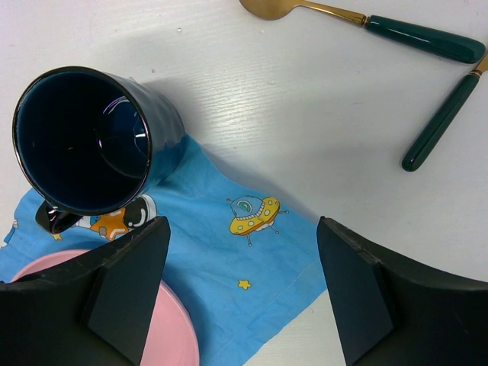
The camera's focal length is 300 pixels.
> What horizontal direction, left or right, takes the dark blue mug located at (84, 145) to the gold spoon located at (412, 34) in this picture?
Right.
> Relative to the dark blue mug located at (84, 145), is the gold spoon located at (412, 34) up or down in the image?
Up.
